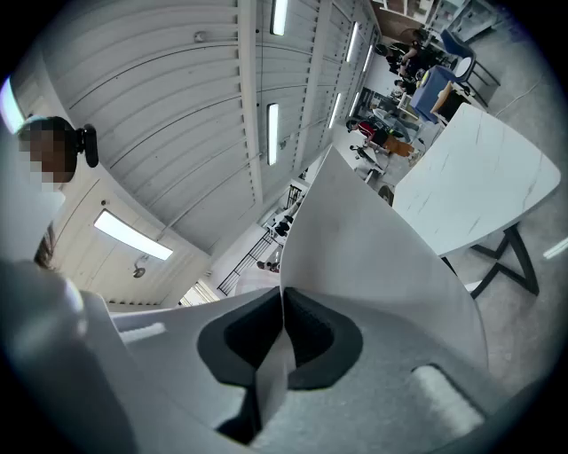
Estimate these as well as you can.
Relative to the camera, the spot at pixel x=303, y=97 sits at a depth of 98.7 in.
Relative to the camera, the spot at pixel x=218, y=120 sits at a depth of 57.9 in.
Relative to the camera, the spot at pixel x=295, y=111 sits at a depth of 102.5 in.
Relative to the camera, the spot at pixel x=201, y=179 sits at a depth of 73.0 in.
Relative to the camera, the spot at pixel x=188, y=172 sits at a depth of 62.5 in.
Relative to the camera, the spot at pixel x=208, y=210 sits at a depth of 92.2 in.
